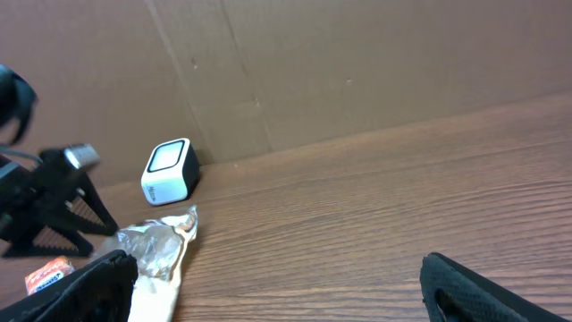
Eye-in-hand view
- Side of the packet @ [155, 240] with respect to the end effector: left or right? Use a full sentence.
- From the hand's current position, the packet @ [155, 240] is to the left.
- Along the approach axis, how far is the packet @ [155, 240] ahead of the jaws? Use a full sentence.
- The remaining forward travel before the fingers are even with the packet @ [155, 240] is 0.244 meters.
